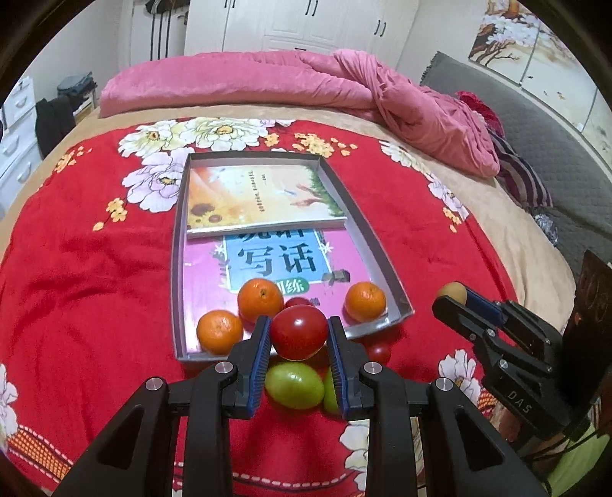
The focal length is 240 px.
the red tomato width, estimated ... 3cm
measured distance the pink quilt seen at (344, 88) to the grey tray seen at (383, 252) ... 66cm
